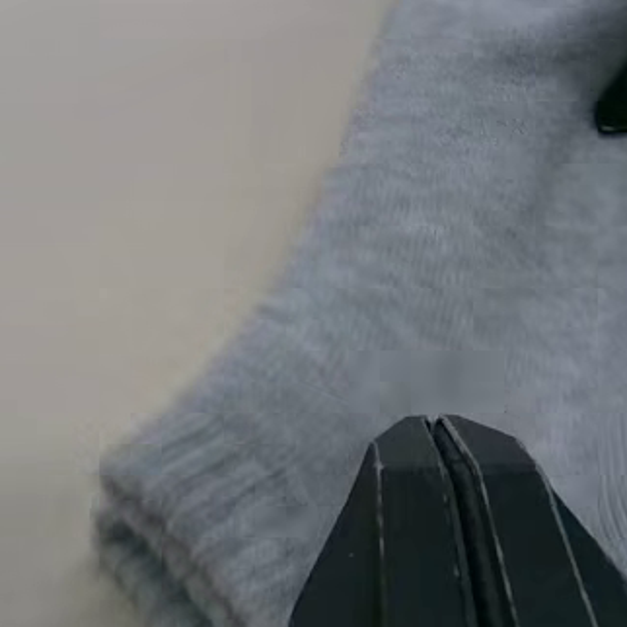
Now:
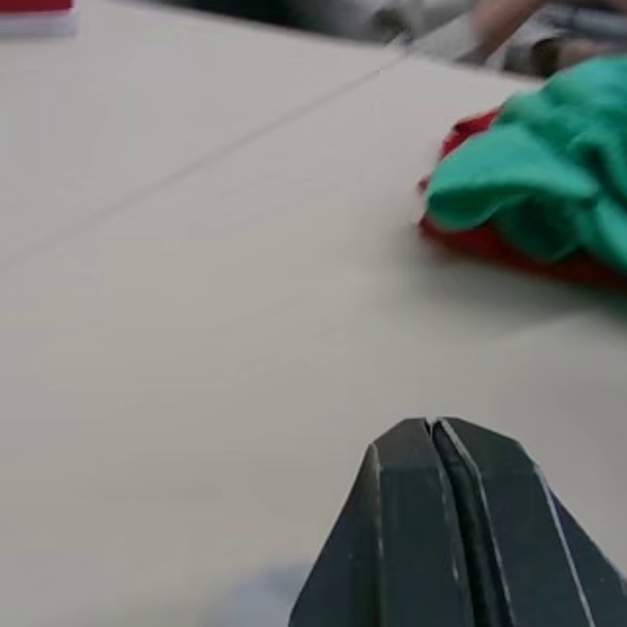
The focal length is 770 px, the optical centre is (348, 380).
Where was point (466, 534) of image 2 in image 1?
on the gripper
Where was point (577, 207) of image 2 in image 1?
out of view
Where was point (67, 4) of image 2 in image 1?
out of view
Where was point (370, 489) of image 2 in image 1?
on the gripper
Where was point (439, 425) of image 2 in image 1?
on the gripper
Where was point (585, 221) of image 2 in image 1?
out of view
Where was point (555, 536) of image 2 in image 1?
on the gripper
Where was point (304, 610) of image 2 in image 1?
on the gripper
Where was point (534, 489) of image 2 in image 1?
on the gripper
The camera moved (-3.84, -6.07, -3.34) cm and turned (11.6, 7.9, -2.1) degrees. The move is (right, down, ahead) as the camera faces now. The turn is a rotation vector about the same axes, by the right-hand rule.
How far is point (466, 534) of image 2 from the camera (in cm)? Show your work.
Match in image 1: it moves with the camera, so can't triangulate
Estimated depth ≈ 6.9 cm
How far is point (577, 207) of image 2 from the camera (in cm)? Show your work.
Match in image 1: out of view, so can't triangulate
Estimated depth ≈ 31.7 cm
